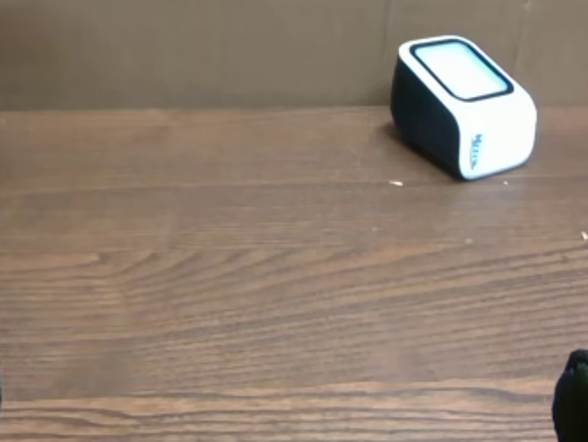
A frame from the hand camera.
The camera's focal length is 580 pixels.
State whether the white barcode scanner appears to the right or left of the fingertips in the image.
right
Would a 54 cm advance of the gripper push its fingertips past the spot where they're even with the white barcode scanner?
yes
